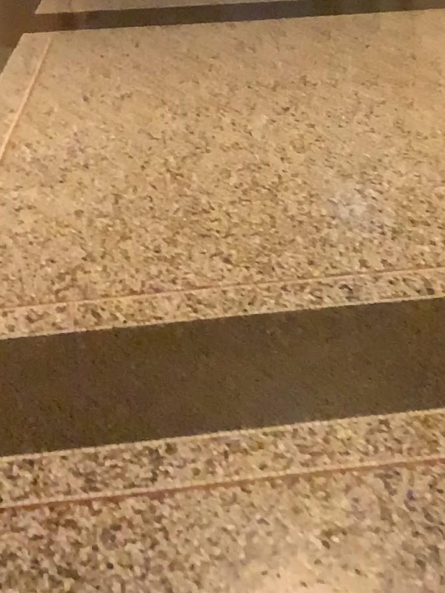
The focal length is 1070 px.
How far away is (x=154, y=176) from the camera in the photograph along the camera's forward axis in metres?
3.94

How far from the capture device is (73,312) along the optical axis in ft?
10.0

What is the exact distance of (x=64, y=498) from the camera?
7.60 feet

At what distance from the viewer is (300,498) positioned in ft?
7.39

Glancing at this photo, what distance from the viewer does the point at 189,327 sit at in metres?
2.95

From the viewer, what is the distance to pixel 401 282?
10.1 ft

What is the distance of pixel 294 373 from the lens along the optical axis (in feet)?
8.83

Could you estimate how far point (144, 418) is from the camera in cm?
256

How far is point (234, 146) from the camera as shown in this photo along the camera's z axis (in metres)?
4.17
